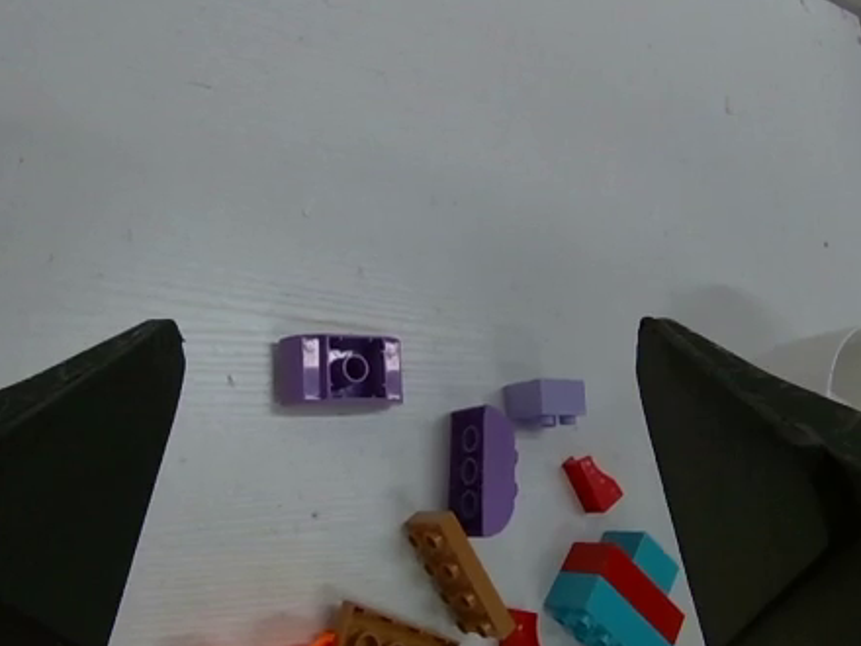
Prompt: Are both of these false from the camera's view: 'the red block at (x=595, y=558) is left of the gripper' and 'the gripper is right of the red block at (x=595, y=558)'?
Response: Yes

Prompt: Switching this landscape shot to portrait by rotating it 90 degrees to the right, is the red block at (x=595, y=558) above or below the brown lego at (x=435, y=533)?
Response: Below

